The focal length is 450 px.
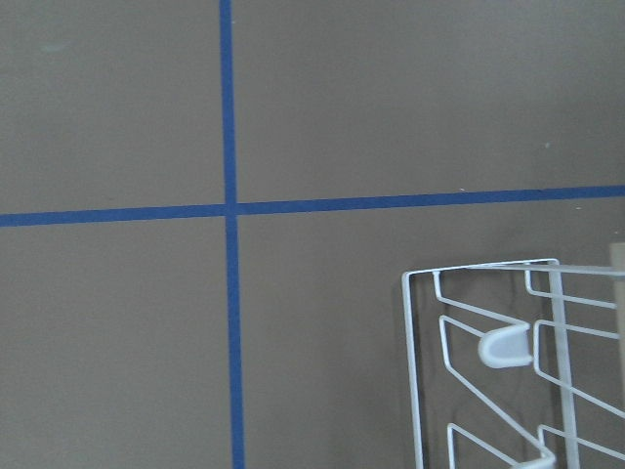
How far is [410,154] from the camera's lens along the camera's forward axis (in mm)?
389

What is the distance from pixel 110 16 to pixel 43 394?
313mm

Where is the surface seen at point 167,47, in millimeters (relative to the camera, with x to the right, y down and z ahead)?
(-122, -159, 380)

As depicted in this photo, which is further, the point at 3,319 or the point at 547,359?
the point at 547,359

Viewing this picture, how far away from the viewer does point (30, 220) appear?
364 mm

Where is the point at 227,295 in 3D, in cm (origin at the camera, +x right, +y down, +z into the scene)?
(-7.0, 4.8, 37.1)

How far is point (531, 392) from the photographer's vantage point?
0.382 metres

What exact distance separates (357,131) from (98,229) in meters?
0.229

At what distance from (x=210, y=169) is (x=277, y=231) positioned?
7.6 cm

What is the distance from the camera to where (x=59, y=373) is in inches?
14.10

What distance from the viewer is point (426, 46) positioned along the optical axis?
395 mm

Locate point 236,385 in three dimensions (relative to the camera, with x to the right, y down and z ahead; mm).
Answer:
(-61, 121, 367)

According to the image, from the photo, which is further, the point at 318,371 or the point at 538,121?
the point at 538,121

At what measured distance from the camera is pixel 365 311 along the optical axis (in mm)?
378

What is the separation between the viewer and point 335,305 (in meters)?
0.377

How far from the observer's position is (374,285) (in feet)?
1.246

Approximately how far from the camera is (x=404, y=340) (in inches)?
14.92

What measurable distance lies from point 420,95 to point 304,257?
17.3 cm

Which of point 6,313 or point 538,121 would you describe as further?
point 538,121

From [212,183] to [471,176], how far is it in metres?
0.221

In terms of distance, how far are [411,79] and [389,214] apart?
0.119 metres
